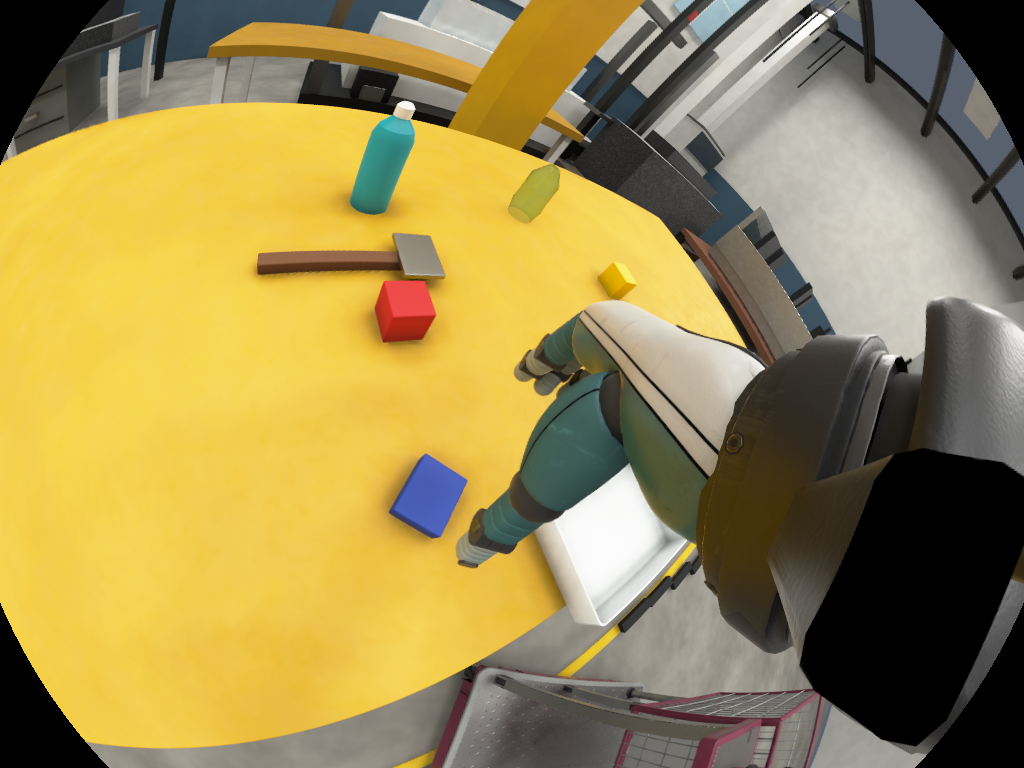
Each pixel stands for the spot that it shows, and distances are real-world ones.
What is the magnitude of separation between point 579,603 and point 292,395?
36.5 centimetres

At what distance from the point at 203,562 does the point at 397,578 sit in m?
0.179

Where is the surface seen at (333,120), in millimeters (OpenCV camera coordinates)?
(-409, -604, 524)

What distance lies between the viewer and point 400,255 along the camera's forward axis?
0.402 metres

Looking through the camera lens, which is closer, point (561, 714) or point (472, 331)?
point (472, 331)

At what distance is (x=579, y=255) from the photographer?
2.398 ft

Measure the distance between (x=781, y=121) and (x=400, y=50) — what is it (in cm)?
774.5

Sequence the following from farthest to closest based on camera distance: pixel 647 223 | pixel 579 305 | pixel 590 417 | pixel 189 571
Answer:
pixel 647 223, pixel 579 305, pixel 189 571, pixel 590 417

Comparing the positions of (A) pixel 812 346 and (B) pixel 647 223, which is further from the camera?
(B) pixel 647 223

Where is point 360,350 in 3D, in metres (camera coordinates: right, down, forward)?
(-0.166, -0.037, 0.342)

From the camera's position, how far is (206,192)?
0.961 feet

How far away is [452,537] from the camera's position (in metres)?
0.302

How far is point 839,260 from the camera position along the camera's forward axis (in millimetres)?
3868

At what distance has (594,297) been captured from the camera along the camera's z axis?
667 millimetres

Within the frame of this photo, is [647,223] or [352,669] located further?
[647,223]

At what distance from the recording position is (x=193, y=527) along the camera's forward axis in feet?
0.566

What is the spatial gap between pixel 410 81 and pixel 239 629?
11.133 feet

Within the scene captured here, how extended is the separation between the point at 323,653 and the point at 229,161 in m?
0.701

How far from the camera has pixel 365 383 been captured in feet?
1.078

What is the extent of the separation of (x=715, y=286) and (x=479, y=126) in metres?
5.738

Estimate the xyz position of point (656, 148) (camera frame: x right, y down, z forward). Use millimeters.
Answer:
(1614, -2630, 2861)

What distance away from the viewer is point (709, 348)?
67mm

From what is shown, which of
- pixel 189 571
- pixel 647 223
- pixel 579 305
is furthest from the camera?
pixel 647 223
